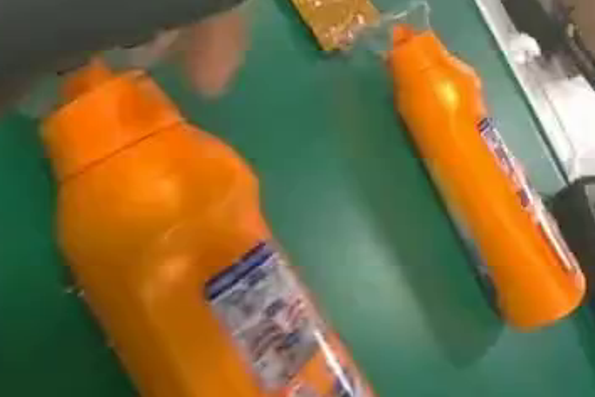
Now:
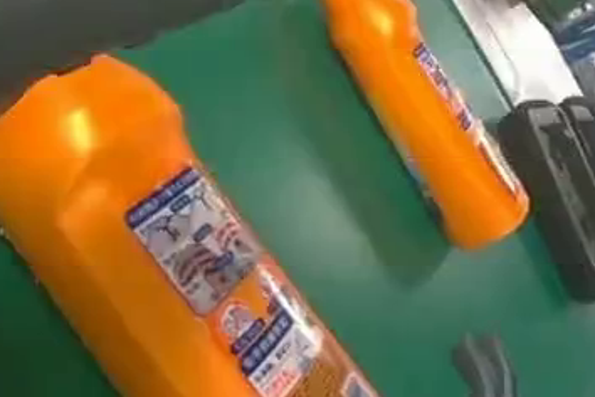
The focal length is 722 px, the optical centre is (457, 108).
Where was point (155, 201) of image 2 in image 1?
[231, 275]
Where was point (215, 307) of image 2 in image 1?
[283, 386]
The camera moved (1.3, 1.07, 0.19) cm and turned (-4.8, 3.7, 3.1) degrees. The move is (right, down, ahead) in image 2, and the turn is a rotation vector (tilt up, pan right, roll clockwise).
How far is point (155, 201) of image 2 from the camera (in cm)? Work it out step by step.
In image 1: (231, 275)
Lens distortion: small
Corrected for the turn = (231, 275) rotated by (4.8, -3.7, -3.1) degrees = (191, 229)
Parallax in x = 191 - 155 = 36 px
Pixels from centre = 191 - 457 = -266 px
Depth = (focal length · move right - pixels from centre · move ahead) / parallax = (722 · 1.3 - (-266) · 0.19) / 36 = (938.6 - (-50.54)) / 36 = 989.14 / 36 = 27.5 cm
